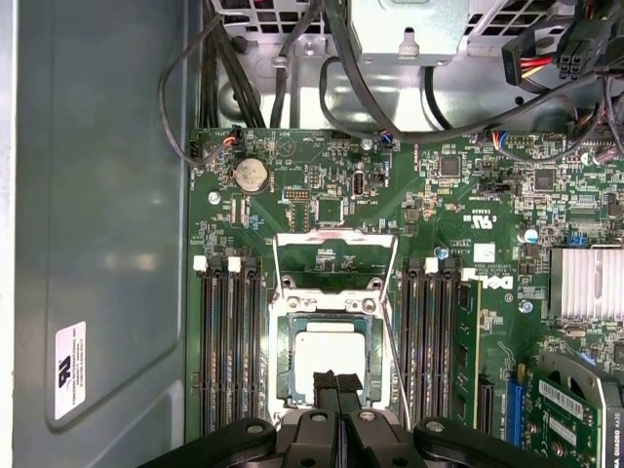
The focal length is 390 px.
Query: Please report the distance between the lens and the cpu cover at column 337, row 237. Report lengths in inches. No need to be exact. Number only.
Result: 9
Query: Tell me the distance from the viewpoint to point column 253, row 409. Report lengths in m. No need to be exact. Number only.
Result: 0.24
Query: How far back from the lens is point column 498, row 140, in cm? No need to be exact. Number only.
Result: 22
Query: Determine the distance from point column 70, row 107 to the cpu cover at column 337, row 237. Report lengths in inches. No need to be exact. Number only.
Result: 6
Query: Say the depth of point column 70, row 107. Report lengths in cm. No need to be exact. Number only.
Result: 13
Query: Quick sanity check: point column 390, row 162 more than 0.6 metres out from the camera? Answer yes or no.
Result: no
